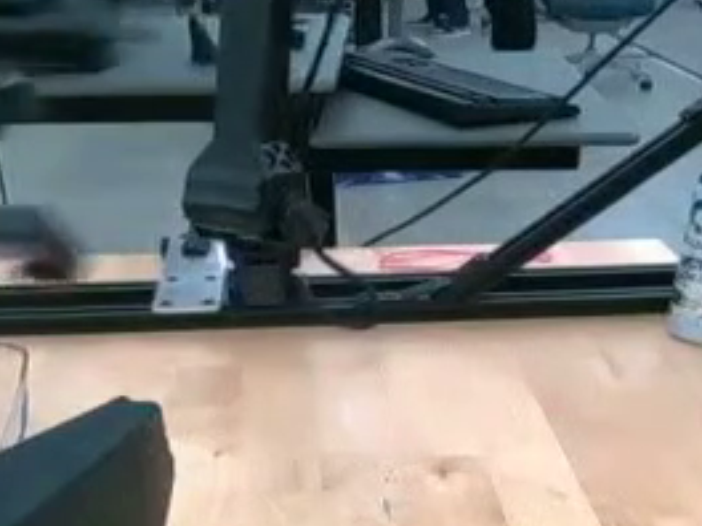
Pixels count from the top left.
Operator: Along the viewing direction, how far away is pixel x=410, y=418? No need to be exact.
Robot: Looks like 58 cm.
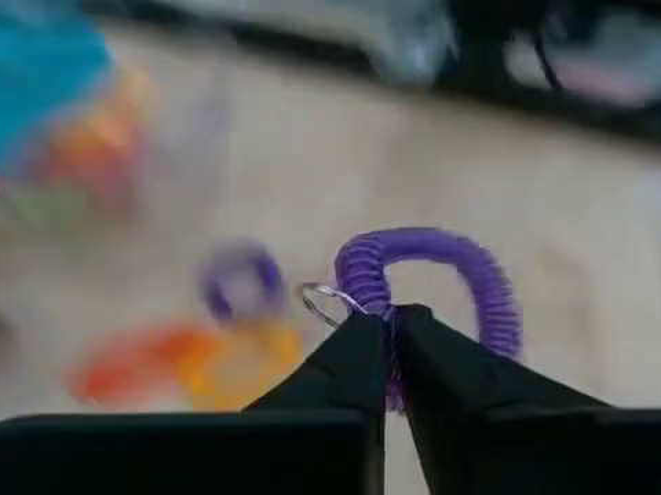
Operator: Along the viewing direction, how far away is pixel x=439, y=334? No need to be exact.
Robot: Looks like 8 cm.
